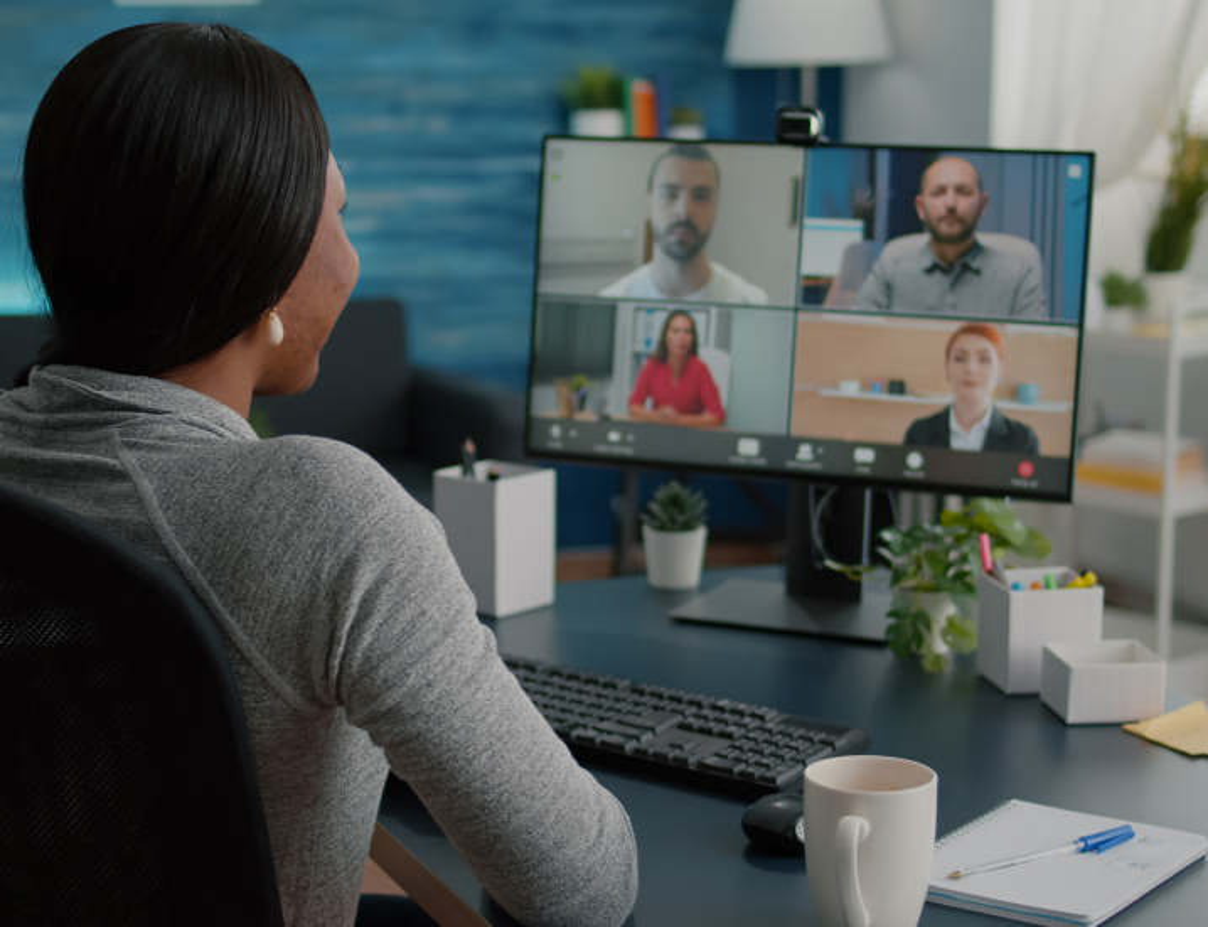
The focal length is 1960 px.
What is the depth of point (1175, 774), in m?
1.545
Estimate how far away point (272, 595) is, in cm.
126.5
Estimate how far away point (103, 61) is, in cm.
130.8
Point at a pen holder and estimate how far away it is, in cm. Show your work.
Position in the image: (501, 533)
Edge pixels: (479, 460), (524, 610)
Size in the image = sqrt((524 - 479)^2 + (610 - 460)^2) = 157 px
Actual size ≈ 15.6 cm
Depth = focal length * actual size / size in the image = 1960 * 15.6 / 157 = 194.8 cm
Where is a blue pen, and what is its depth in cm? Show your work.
Position in the image: (1060, 851)
Edge pixels: (949, 877), (1133, 833)
Size in the image = sqrt((1133 - 949)^2 + (877 - 833)^2) = 189 px
Actual size ≈ 13.7 cm
Depth = focal length * actual size / size in the image = 1960 * 13.7 / 189 = 142.1 cm
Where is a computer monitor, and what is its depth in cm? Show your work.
Position in the image: (814, 314)
Edge pixels: (536, 299), (1082, 329)
Size in the image = sqrt((1082 - 536)^2 + (329 - 299)^2) = 547 px
Actual size ≈ 53.3 cm
Depth = focal length * actual size / size in the image = 1960 * 53.3 / 547 = 191.0 cm
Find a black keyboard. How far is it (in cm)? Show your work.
Position in the image: (679, 732)
Edge pixels: (504, 661), (865, 752)
Size in the image = sqrt((865 - 504)^2 + (752 - 661)^2) = 372 px
Actual size ≈ 29.8 cm
Depth = focal length * actual size / size in the image = 1960 * 29.8 / 372 = 157.0 cm
